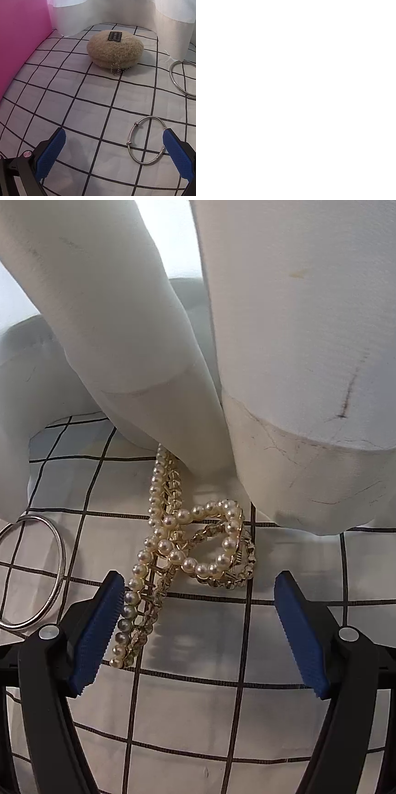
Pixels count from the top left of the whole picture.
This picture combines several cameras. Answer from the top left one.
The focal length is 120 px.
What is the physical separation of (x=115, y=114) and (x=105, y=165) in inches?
2.29

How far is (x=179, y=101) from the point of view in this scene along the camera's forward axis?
0.131 m

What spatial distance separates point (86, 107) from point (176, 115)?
0.361 feet

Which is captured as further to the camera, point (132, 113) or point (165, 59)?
point (165, 59)

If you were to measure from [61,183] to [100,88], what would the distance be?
0.123m

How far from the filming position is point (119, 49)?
136mm

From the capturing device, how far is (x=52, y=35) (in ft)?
0.785

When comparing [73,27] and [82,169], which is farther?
[73,27]

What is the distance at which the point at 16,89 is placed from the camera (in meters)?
0.174

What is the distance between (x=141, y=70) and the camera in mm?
161

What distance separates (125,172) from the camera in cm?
10.3

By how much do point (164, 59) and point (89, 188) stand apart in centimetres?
20.8

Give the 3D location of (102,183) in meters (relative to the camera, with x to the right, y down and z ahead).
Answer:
(0.002, 0.086, 0.100)

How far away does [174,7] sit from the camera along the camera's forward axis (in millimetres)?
100

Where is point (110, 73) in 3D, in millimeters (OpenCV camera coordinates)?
(17, -34, 165)

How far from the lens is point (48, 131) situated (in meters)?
0.134

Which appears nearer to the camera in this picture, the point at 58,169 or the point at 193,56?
the point at 58,169
